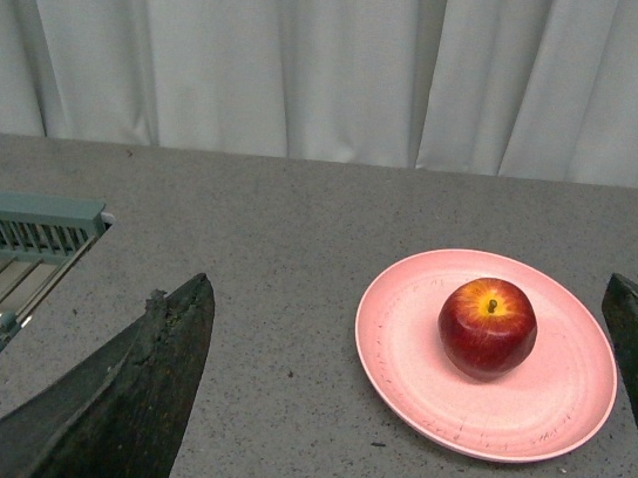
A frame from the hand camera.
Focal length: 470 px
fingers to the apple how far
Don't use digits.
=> twelve inches
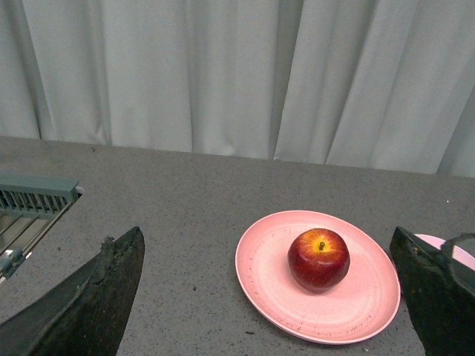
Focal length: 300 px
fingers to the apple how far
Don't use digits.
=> twelve inches
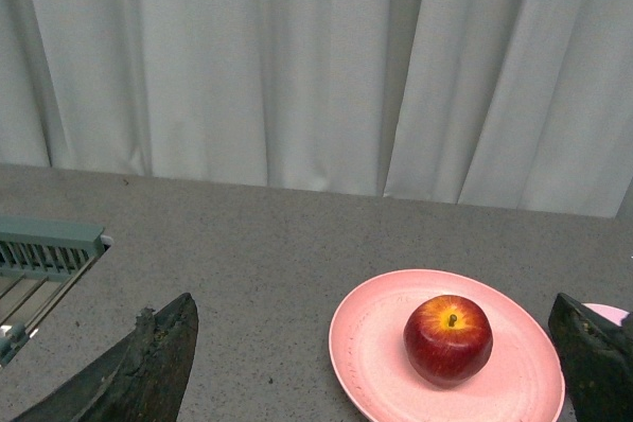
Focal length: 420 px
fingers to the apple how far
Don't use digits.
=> twelve inches
